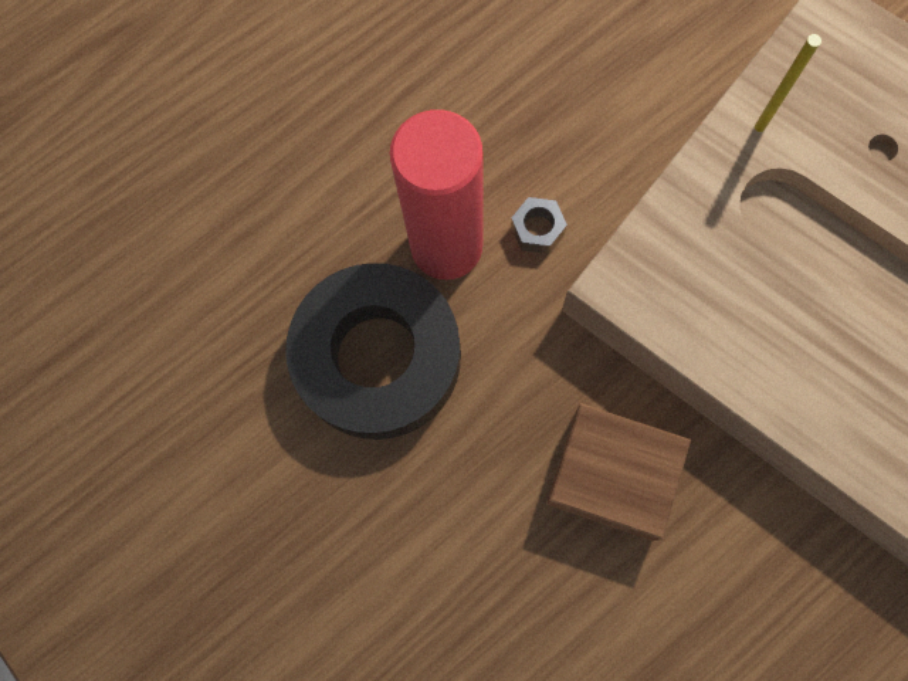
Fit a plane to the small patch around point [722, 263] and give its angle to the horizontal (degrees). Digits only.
0

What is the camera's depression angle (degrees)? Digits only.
76

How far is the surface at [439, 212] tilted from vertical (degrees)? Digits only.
0

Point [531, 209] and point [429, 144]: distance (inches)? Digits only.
3

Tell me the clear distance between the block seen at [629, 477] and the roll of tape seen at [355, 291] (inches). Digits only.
2

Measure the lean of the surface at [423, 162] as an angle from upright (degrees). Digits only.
90

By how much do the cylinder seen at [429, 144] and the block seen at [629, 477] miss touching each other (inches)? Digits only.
3

